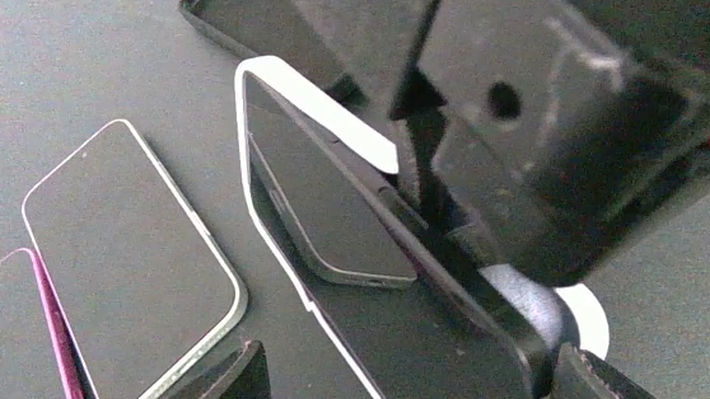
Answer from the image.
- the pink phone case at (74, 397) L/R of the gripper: left
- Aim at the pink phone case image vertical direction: down
